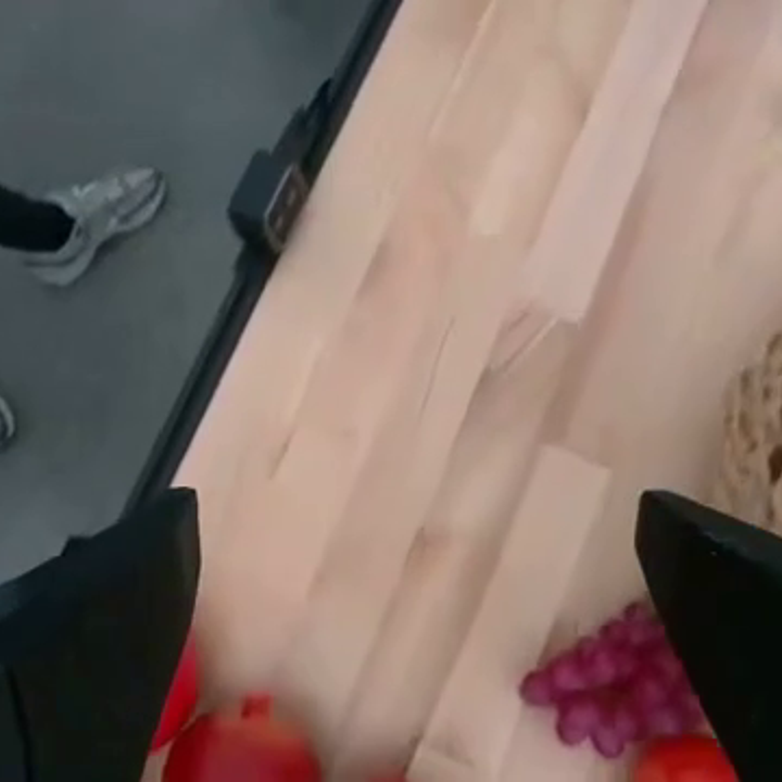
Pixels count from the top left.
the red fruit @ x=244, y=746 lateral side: left
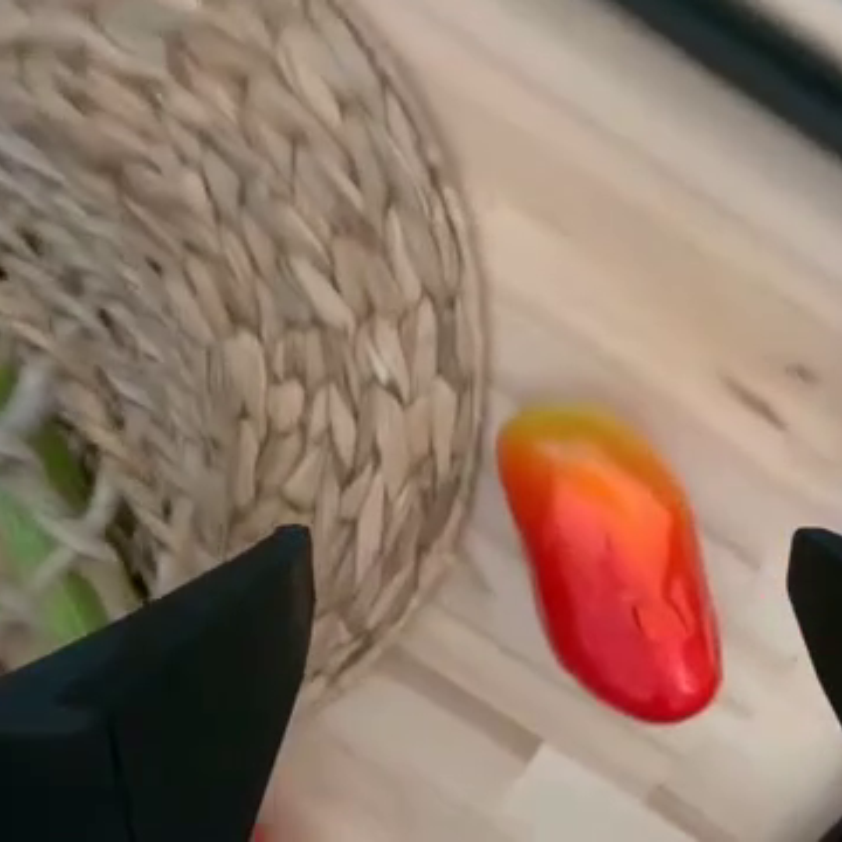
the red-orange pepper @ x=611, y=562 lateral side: right
